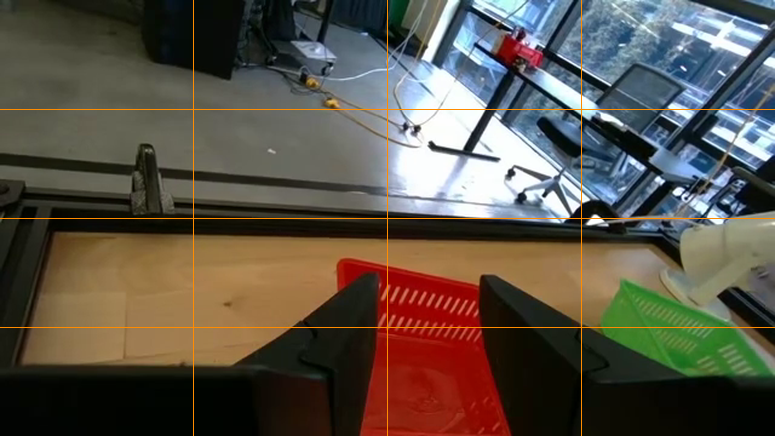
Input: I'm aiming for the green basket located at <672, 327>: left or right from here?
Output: Right.
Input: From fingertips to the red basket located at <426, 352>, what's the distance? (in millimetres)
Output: 206 millimetres.
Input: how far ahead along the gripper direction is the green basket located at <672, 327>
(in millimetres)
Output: 265 millimetres.
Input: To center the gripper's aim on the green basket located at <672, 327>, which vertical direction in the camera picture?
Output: Down.
